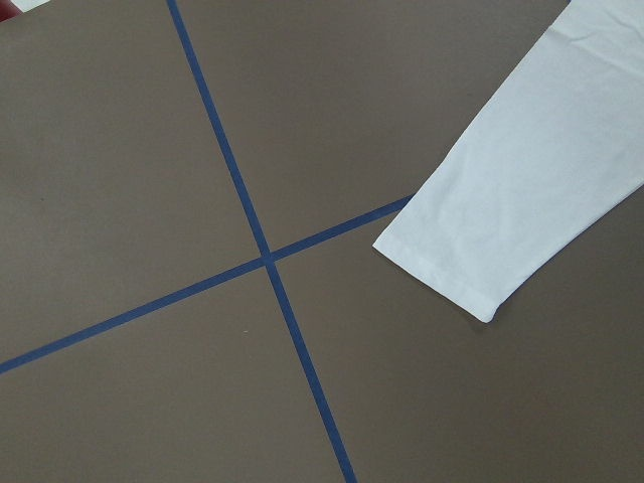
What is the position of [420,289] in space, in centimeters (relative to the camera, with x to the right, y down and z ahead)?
(9.4, 4.4, 45.2)

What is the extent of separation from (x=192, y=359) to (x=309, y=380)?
117mm

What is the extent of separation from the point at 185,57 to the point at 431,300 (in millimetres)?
376

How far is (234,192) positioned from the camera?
490mm

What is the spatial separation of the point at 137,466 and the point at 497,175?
450 mm

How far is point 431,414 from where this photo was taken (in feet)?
1.41

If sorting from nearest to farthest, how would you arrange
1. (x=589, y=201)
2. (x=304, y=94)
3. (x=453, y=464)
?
1. (x=453, y=464)
2. (x=589, y=201)
3. (x=304, y=94)

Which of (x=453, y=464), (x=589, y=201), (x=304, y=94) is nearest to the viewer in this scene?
(x=453, y=464)

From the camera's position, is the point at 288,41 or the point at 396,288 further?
the point at 288,41

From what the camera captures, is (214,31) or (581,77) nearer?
(581,77)

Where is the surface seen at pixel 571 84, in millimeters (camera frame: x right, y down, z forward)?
(253, -163, 476)

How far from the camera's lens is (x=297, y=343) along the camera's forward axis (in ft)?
1.49

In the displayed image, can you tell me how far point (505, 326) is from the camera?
438mm

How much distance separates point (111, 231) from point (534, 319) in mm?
434

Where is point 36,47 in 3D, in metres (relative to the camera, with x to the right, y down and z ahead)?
(-0.336, -0.231, 0.547)

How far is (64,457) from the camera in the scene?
17.92 inches

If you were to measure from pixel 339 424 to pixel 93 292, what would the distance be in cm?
28.4

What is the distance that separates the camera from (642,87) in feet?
1.54

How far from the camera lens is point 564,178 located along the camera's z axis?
18.05 inches

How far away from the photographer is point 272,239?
1.563 ft

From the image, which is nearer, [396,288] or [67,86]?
[396,288]

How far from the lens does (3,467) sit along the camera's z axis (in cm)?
45.9

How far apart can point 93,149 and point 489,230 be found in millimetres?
429
